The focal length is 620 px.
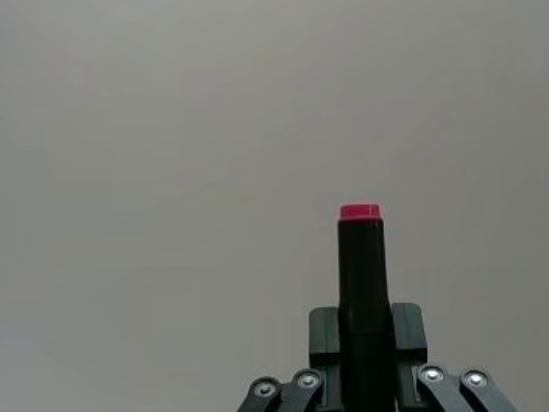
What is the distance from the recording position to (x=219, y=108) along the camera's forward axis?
47.6cm

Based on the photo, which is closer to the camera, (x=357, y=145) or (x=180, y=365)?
(x=357, y=145)

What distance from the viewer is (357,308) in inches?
6.06

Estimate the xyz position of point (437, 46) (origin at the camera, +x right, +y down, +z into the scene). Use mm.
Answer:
(106, -104, 383)

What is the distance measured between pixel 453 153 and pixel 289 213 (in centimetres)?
12.5

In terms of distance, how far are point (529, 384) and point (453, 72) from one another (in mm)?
192

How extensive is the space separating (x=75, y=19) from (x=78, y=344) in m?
0.282

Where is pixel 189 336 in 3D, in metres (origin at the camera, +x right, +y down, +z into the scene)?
(-0.062, 0.096, 0.481)

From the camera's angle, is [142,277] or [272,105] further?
[142,277]

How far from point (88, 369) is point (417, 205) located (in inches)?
12.24

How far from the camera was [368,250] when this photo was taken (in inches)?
6.23

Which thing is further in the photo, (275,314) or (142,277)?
(142,277)

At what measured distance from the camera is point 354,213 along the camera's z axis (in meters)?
0.162

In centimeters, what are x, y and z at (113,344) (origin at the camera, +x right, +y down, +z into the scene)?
(-12.7, 10.9, 52.1)

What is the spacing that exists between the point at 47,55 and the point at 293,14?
261mm

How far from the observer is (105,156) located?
0.536m

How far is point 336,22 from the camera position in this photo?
0.423m

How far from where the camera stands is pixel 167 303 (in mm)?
494

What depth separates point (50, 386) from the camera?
55.6cm

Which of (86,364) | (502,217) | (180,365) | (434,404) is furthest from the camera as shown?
(86,364)

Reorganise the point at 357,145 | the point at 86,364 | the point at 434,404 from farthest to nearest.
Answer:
the point at 86,364
the point at 357,145
the point at 434,404

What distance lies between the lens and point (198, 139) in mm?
485

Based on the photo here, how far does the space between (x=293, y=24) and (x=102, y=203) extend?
0.224 meters
